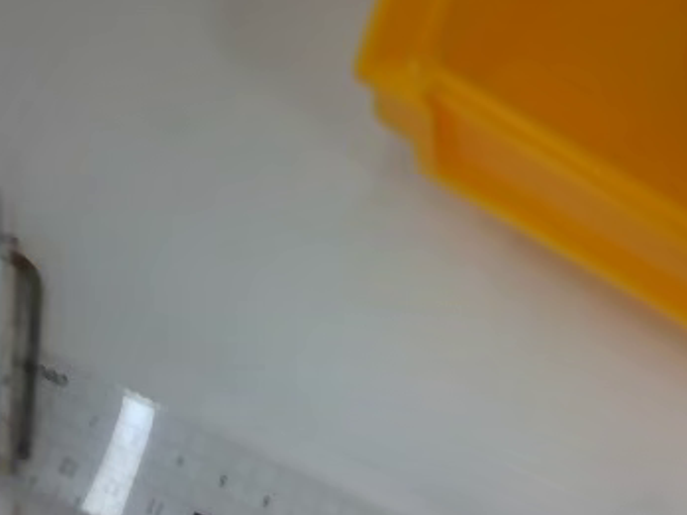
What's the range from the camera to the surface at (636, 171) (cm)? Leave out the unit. 26.4
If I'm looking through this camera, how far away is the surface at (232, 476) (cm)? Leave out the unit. 25.0
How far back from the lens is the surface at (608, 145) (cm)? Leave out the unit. 26.6
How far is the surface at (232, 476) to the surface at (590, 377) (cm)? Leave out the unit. 7.9
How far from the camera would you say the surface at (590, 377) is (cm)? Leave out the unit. 25.6
